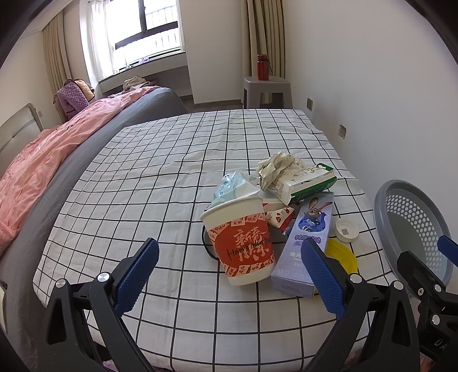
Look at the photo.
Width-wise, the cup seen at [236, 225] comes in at 55 mm.
